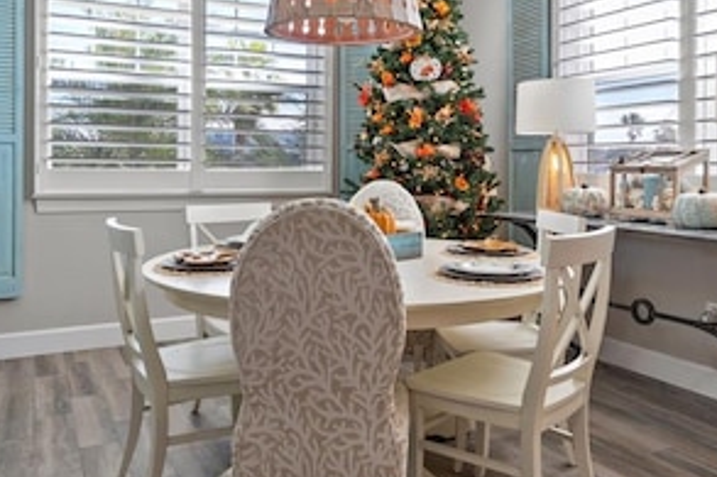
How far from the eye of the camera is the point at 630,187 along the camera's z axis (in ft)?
11.5

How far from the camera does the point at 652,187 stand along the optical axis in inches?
132

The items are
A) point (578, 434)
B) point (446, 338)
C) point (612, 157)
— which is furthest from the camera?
point (612, 157)

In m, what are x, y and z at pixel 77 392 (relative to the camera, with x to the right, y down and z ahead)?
(-1.32, 0.71, 3.46)

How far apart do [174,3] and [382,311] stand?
319 cm

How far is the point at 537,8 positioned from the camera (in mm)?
4287

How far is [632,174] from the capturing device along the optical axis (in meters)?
3.54

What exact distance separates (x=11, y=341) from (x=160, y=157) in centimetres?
128

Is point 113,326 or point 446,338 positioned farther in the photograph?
point 113,326

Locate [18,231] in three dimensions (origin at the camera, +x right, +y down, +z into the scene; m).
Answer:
(-1.84, -0.05, 3.90)

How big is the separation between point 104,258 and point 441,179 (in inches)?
78.4

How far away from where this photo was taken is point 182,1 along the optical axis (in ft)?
13.7

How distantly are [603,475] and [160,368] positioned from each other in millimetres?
1584

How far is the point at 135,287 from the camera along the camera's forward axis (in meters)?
2.15

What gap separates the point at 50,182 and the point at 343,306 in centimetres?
291

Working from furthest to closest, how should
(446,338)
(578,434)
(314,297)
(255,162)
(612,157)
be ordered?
(255,162) → (612,157) → (446,338) → (578,434) → (314,297)

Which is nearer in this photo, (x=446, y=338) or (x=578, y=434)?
(x=578, y=434)

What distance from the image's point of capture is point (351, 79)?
4.72 m

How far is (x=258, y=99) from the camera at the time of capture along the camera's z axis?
177 inches

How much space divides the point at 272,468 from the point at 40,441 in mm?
1545

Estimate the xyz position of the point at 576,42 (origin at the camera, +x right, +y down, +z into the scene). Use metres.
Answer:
(1.26, -1.14, 4.06)

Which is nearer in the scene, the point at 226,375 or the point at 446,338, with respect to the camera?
the point at 226,375

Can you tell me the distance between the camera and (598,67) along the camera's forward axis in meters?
3.92
